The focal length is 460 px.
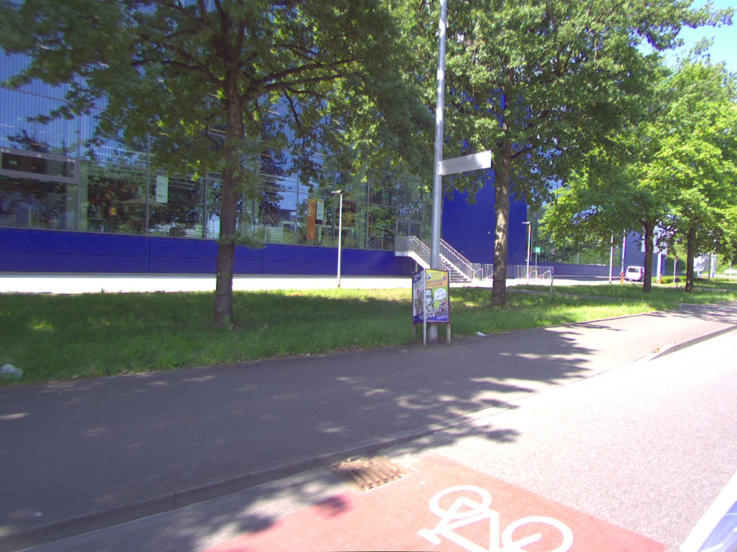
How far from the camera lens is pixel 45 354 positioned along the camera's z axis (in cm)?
552

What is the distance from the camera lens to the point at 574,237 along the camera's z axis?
27936mm

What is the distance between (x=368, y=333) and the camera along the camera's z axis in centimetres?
770

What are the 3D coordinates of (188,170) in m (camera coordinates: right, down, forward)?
(-5.33, -3.02, 13.79)

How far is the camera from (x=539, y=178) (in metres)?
16.7

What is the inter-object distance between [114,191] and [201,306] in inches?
913

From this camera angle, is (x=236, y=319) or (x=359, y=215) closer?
(x=236, y=319)

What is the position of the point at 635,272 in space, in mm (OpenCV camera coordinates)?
(32042, -381, 53559)

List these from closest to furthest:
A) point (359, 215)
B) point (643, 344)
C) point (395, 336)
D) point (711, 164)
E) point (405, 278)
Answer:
point (395, 336), point (643, 344), point (711, 164), point (405, 278), point (359, 215)

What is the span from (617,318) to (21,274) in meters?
21.2

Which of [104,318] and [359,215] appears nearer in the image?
[104,318]

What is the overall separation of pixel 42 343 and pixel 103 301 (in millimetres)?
5747

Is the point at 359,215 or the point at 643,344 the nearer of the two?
the point at 643,344

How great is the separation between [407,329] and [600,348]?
11.7ft

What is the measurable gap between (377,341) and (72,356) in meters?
4.20

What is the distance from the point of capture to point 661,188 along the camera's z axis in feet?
73.9

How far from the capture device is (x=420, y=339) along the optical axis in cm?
798

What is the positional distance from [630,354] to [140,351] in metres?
7.69

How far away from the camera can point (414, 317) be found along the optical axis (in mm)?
8133

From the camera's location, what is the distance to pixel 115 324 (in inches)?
338

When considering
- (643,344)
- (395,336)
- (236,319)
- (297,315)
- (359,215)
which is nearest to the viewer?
(395,336)

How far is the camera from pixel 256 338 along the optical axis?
23.0 feet

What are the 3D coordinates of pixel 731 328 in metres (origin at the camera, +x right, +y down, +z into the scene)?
(9.50, 1.31, 11.62)
